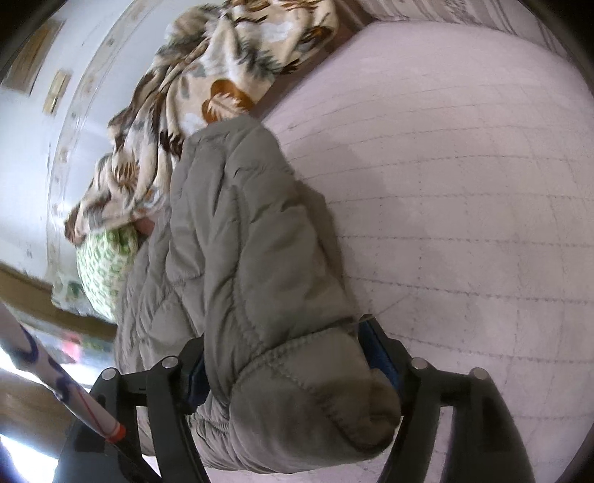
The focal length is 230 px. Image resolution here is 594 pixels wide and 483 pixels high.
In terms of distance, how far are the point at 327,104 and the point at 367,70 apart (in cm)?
8.7

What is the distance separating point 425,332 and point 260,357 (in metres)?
0.101

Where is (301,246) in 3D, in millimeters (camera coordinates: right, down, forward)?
(4, -5, 103)

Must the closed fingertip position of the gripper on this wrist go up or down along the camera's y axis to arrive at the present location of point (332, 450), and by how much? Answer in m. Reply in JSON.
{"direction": "down", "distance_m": 0.021}

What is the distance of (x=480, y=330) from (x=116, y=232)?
750 mm

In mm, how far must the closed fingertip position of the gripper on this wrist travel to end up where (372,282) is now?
63

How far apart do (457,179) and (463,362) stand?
122 millimetres

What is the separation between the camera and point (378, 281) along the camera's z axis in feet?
0.497

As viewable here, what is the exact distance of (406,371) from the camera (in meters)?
0.068

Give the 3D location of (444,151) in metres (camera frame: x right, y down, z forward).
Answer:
(0.119, -0.082, 0.137)

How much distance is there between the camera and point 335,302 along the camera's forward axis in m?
0.089

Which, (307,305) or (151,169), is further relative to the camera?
(151,169)

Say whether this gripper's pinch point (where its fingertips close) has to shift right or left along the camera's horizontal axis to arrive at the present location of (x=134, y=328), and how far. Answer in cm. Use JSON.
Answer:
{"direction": "left", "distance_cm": 17.0}

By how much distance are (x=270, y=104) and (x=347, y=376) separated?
0.486 m

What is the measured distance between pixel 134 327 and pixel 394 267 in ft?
0.830

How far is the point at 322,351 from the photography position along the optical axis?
2.82 inches

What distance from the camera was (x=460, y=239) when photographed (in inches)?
4.58

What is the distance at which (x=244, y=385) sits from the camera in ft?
0.233

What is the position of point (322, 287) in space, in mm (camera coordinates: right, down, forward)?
(12, 13, 94)

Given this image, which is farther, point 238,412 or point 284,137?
point 284,137

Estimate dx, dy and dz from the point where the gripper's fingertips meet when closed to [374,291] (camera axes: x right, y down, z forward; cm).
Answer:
(5.5, -1.2, 2.2)

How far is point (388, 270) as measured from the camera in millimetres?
148

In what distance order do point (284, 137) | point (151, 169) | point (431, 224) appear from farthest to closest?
point (151, 169), point (284, 137), point (431, 224)

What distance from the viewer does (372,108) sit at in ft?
0.672

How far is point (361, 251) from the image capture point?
168 mm

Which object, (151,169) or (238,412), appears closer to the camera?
(238,412)

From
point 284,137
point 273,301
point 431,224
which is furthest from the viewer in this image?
point 284,137
